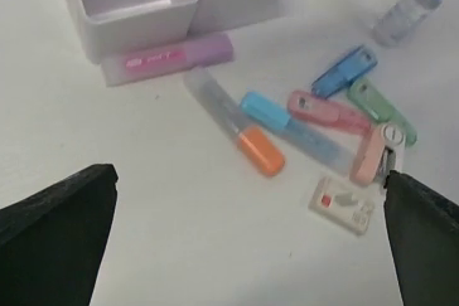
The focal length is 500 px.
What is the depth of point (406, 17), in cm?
49.0
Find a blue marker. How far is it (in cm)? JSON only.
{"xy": [286, 126], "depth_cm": 44.8}
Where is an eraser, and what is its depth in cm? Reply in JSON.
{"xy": [344, 204], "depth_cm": 43.7}
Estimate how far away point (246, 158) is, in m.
0.439
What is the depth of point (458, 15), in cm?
58.9
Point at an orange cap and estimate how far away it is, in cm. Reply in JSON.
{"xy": [242, 134], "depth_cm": 43.1}
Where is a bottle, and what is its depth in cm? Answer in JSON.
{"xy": [415, 5], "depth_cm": 47.4}
